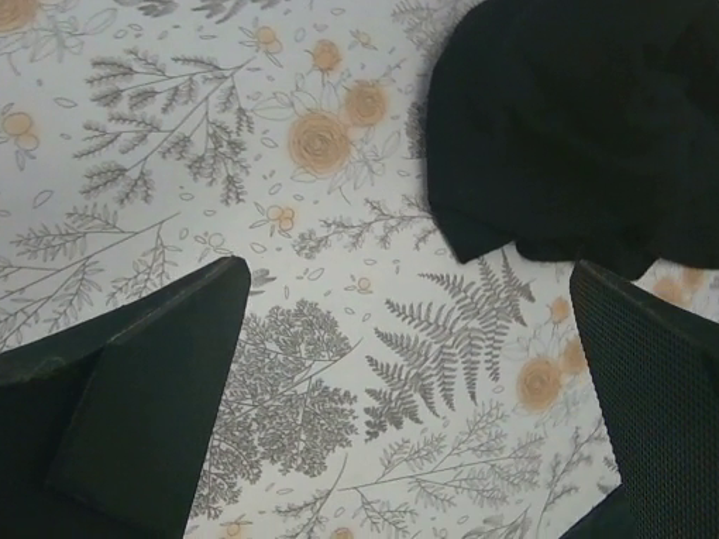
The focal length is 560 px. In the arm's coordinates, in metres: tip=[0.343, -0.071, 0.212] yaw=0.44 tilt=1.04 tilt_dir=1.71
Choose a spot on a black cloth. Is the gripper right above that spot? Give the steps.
Black cloth: at (601, 157)
Going straight down, the gripper lands at: (258, 261)
Offset right in the picture ≈ 0.235 m
Offset up in the picture ≈ 0.074 m
Picture right, in the arm's axes = (cos(yaw), sin(yaw)) = (cos(0.44), sin(0.44)) = (0.905, 0.426)
Picture up, in the arm's axes = (-sin(yaw), cos(yaw)) = (-0.426, 0.905)
Move = offset right × picture right + offset up × picture up = 0.235 × (0.905, 0.426) + 0.074 × (-0.426, 0.905) = (0.181, 0.167) m
Target = tip + move = (0.343, -0.071) + (0.181, 0.167) = (0.524, 0.096) m
Length of the move = √(0.181² + 0.167²) = 0.246 m
Lined up (within 0.02 m)? 0.246 ≥ 0.02, so no
